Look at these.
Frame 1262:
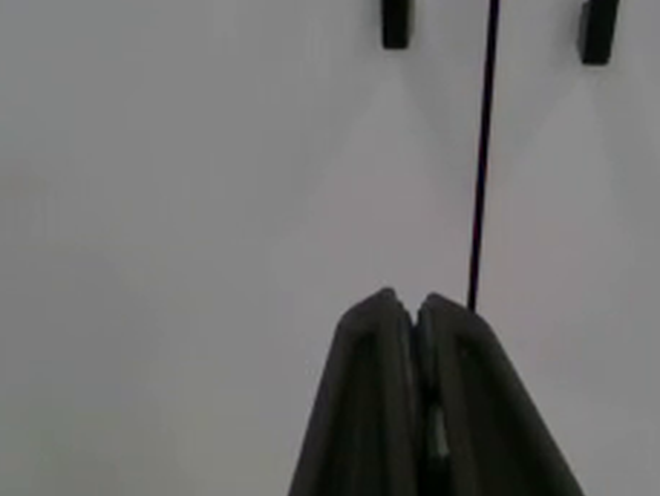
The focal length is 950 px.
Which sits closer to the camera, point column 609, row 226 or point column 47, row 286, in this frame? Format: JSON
{"estimate": "point column 609, row 226"}
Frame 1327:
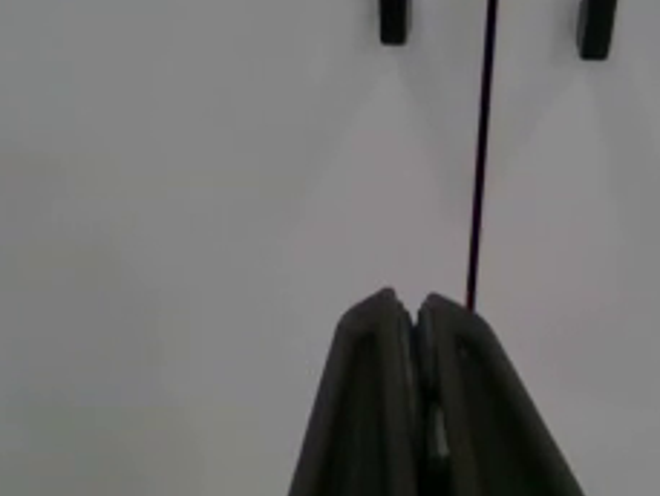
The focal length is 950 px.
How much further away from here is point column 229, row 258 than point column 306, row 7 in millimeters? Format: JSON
{"estimate_mm": 74}
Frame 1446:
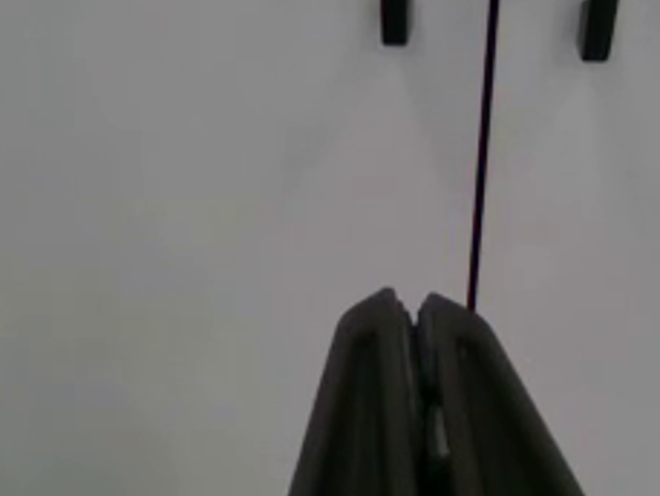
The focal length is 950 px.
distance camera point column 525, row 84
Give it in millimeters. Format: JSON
{"estimate_mm": 384}
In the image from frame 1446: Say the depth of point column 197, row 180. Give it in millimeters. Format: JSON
{"estimate_mm": 434}
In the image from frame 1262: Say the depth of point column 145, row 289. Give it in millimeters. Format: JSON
{"estimate_mm": 474}
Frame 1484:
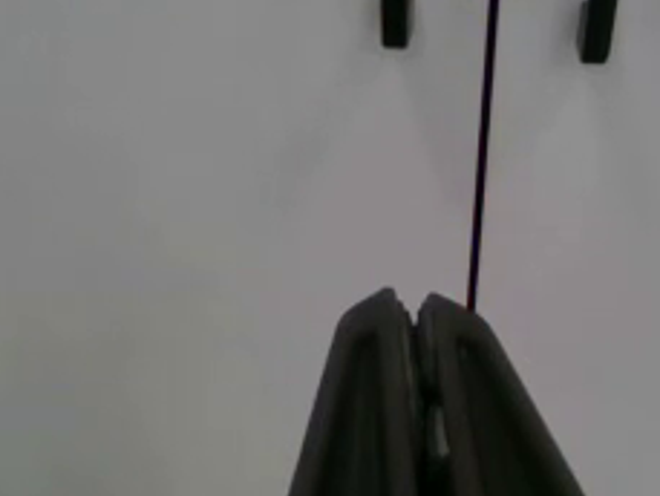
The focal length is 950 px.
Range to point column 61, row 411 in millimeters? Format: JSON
{"estimate_mm": 538}
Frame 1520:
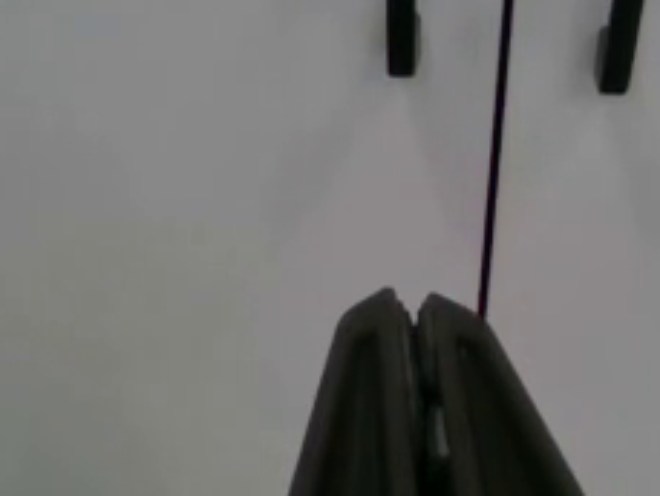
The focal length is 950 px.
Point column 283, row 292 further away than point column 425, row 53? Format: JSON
{"estimate": true}
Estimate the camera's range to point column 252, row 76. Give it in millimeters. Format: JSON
{"estimate_mm": 372}
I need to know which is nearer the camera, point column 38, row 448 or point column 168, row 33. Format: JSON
{"estimate": "point column 168, row 33"}
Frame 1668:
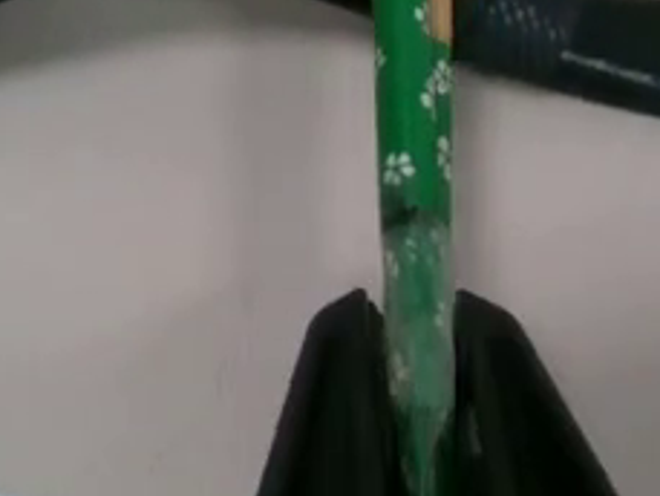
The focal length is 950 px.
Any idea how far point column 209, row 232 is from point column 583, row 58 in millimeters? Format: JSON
{"estimate_mm": 58}
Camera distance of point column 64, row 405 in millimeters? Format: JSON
{"estimate_mm": 127}
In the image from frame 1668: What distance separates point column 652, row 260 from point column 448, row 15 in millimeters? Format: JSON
{"estimate_mm": 45}
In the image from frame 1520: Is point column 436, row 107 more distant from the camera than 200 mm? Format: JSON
{"estimate": true}
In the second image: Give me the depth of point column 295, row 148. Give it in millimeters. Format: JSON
{"estimate_mm": 415}
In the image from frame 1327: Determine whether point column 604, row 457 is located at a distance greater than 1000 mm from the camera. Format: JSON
{"estimate": false}
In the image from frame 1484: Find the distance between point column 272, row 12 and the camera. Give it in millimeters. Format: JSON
{"estimate_mm": 386}
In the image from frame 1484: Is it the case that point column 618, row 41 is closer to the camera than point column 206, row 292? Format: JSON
{"estimate": true}
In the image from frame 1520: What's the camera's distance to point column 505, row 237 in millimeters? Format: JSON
{"estimate_mm": 392}
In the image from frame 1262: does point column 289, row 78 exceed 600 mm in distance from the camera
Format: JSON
{"estimate": false}
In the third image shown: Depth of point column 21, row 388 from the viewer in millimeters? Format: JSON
{"estimate_mm": 533}
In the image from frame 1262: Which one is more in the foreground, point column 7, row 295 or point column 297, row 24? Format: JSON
{"estimate": "point column 297, row 24"}
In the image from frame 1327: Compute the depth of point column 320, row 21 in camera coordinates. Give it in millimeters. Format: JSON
{"estimate_mm": 383}
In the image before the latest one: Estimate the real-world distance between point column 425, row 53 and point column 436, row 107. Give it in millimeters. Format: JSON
{"estimate_mm": 23}
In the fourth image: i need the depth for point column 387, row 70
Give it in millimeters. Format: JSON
{"estimate_mm": 391}
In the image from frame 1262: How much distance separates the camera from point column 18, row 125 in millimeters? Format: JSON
{"estimate_mm": 437}
